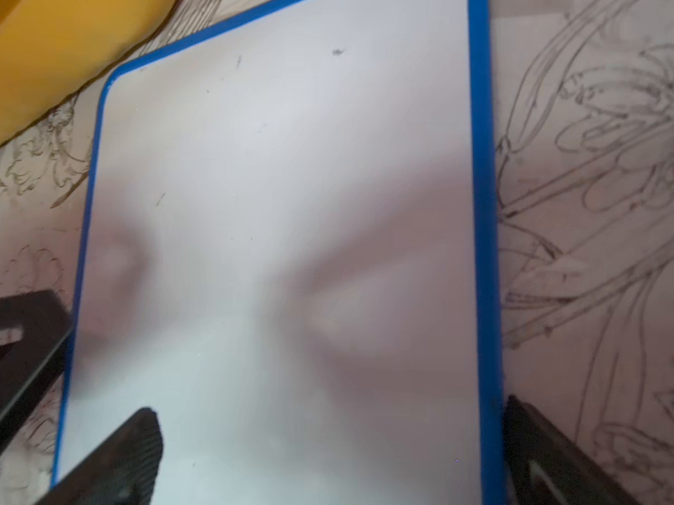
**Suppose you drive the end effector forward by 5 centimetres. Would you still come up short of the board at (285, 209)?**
yes

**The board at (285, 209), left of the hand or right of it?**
left

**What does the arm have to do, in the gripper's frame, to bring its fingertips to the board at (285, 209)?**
left 1.9 centimetres, up 2.5 centimetres and forward 6.9 centimetres

